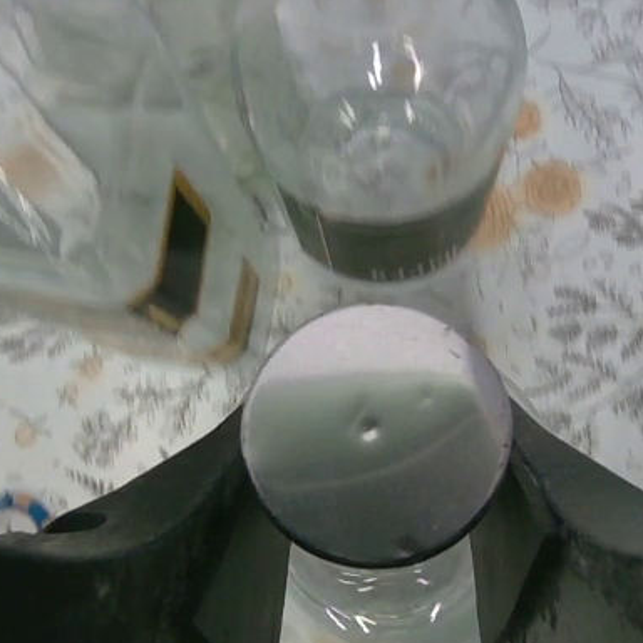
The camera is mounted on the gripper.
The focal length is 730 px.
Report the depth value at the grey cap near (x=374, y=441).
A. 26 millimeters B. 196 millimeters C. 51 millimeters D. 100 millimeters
D
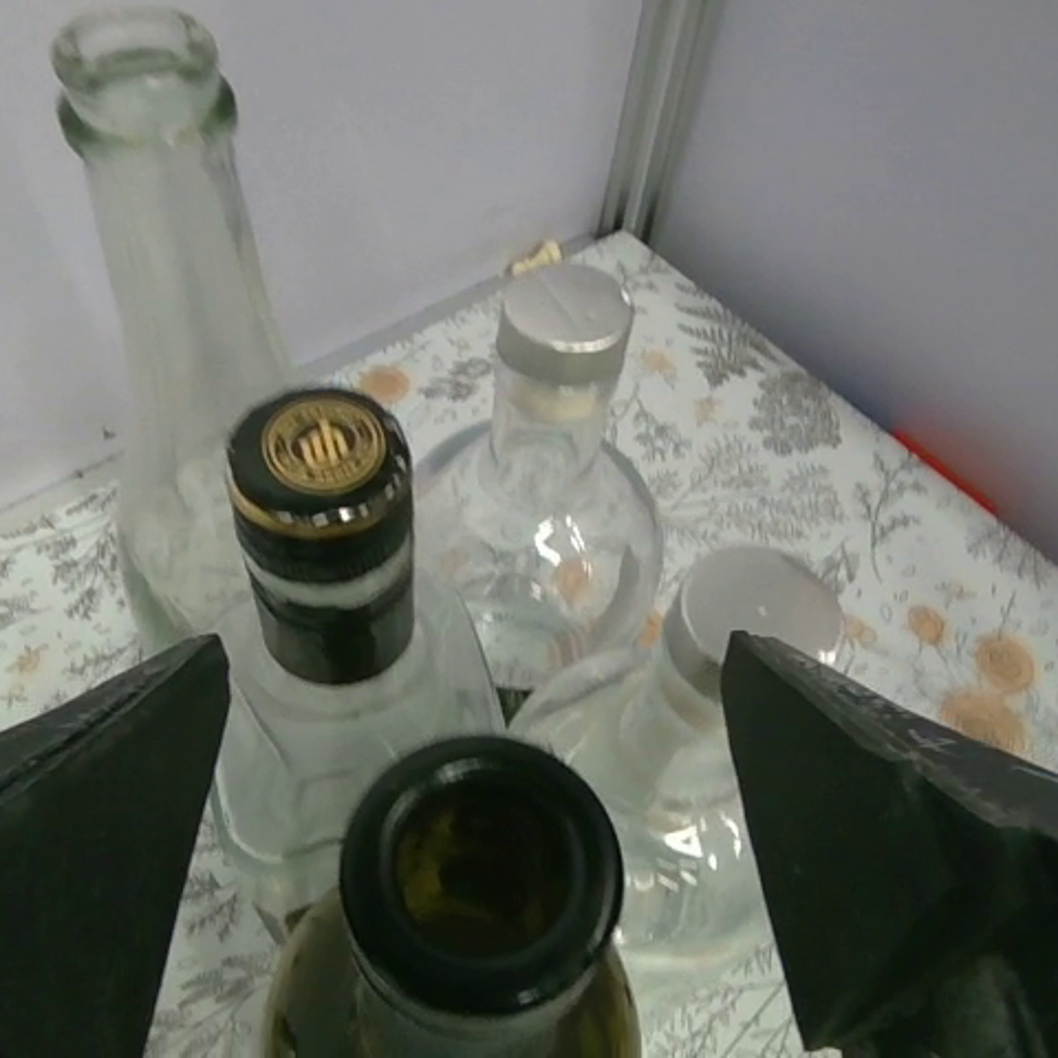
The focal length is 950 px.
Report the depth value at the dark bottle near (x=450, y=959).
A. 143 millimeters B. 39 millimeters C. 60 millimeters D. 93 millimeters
D
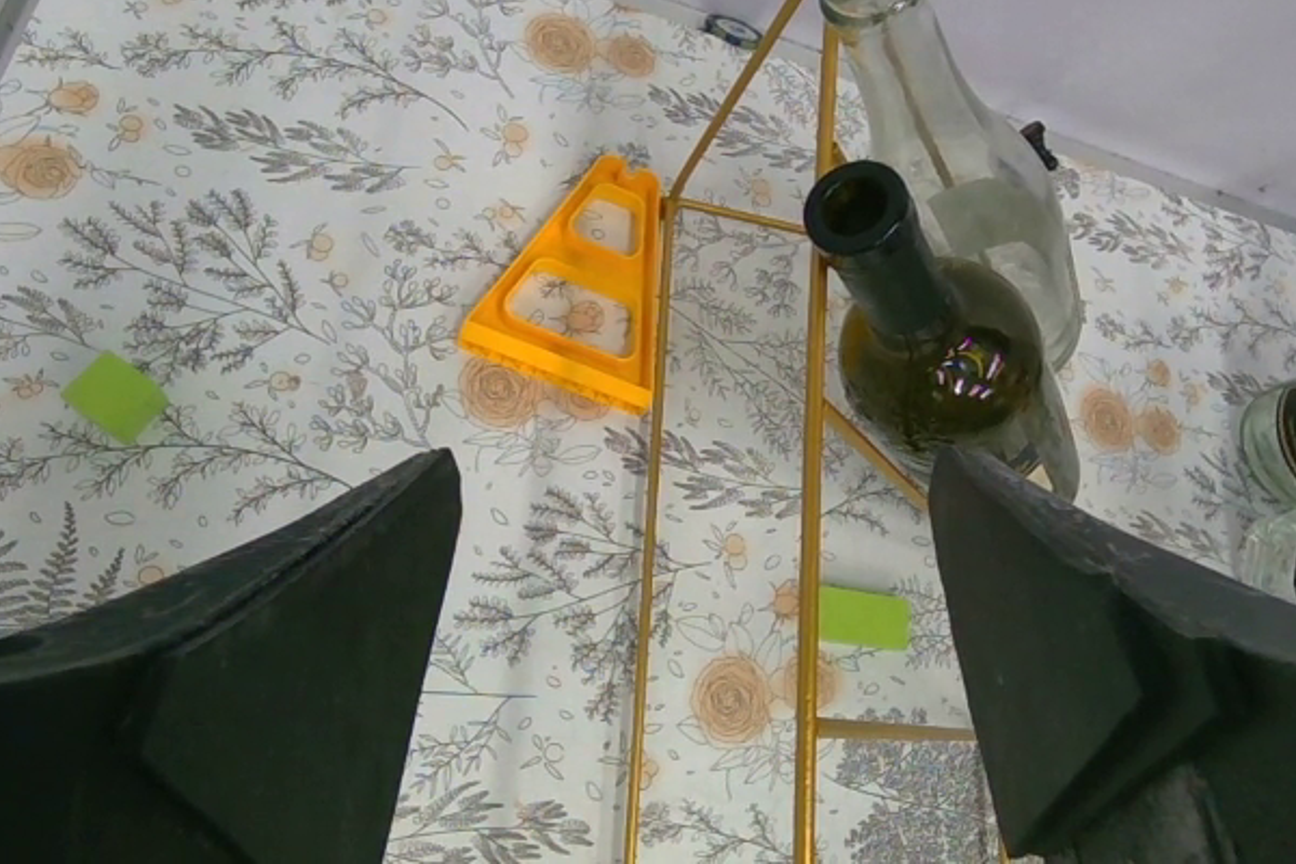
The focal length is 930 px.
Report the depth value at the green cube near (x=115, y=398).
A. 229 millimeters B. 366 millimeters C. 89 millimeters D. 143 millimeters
B
